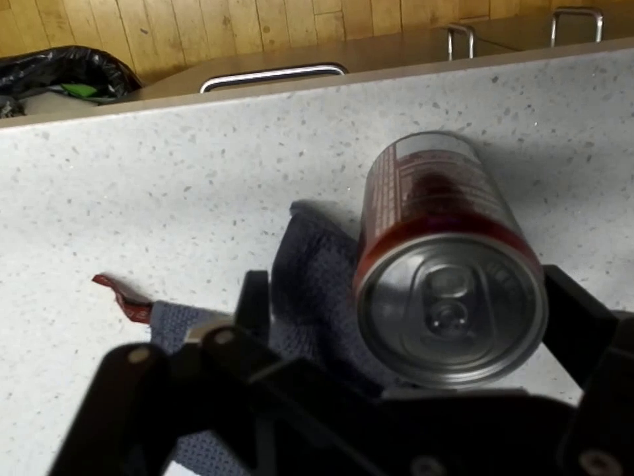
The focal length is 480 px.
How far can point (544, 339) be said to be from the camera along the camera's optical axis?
148mm

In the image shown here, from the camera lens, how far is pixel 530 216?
0.774 feet

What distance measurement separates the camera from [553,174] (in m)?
0.227

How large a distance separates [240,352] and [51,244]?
194 millimetres

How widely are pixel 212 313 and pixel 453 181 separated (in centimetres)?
16.0

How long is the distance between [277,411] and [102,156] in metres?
0.188

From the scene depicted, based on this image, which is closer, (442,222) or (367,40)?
(442,222)

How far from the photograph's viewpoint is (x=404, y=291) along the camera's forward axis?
0.445 feet

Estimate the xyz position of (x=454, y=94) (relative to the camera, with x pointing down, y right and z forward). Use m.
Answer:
(-0.063, 0.060, 0.213)

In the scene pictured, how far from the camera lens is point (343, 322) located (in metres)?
0.226

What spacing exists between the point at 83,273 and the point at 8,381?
10.4 centimetres

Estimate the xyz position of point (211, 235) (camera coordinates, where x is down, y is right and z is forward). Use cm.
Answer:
(-0.1, -5.5, 24.9)

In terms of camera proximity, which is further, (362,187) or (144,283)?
(144,283)

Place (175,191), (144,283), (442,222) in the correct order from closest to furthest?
(442,222) → (175,191) → (144,283)

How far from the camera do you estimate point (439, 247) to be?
0.130 m

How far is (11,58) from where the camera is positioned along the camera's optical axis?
2.018ft

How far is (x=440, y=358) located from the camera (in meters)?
0.140
